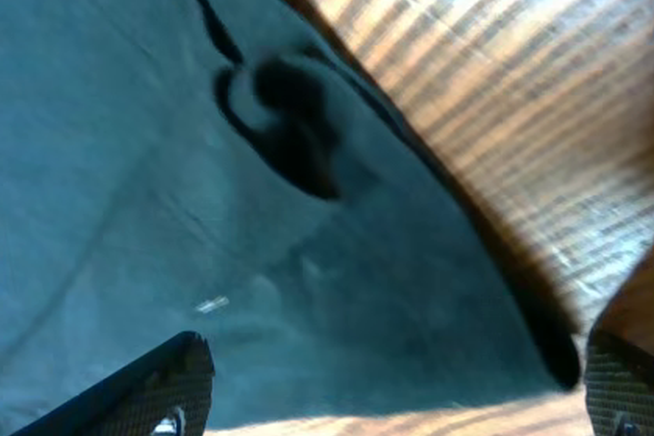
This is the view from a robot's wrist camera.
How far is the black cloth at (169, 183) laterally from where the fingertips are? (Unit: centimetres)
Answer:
left 5.3 cm
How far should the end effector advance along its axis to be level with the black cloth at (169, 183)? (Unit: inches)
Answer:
1.3 in
